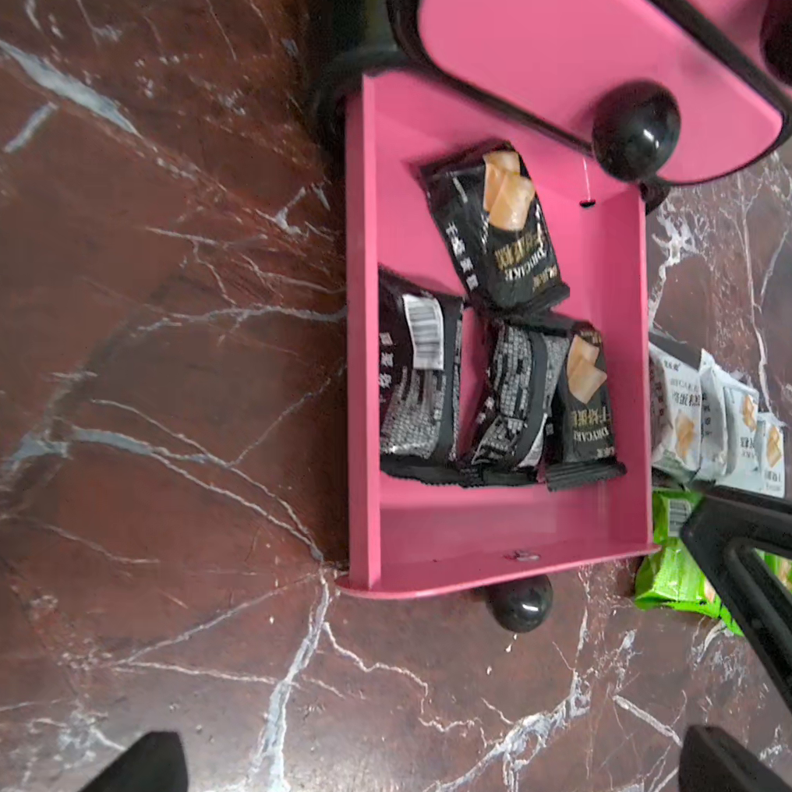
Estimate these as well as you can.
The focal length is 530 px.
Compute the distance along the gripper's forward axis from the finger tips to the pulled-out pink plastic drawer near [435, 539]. About 5.0 in.
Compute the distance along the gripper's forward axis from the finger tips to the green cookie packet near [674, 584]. About 7.4 in.
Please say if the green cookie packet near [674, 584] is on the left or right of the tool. My answer: right.
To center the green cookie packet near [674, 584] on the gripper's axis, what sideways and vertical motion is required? Move 5.8 in right and 4.8 in down.
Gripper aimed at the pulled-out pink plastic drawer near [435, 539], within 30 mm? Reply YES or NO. NO
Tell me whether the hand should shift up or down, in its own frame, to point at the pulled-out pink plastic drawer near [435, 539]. Go down.
